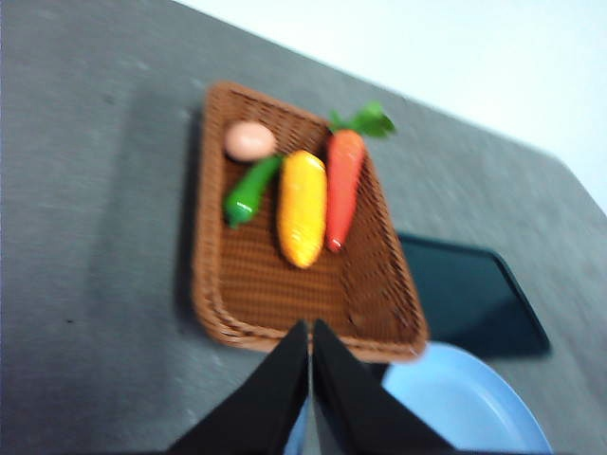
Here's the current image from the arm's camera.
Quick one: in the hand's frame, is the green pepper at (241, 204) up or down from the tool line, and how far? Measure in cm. The gripper's vertical error to the green pepper at (241, 204), expressed in its own frame, is 4.3 cm down.
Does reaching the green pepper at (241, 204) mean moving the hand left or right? Should be left.
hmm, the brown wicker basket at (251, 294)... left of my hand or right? Should be left.
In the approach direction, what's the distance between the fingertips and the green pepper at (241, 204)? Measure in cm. 26.0 cm in the pointing direction.
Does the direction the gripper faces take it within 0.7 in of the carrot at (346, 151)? no
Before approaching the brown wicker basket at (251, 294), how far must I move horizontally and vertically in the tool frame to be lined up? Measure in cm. Move 5.1 cm to the left and 10.8 cm down.
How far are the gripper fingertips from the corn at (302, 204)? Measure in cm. That's about 28.0 cm.
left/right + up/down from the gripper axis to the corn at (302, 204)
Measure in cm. The in-plane displacement from the gripper axis to the corn at (302, 204) amounts to 0.9 cm to the left and 4.8 cm down.
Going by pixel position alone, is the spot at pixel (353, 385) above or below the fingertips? The spot at pixel (353, 385) appears below the fingertips in the picture.
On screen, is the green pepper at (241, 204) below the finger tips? No.
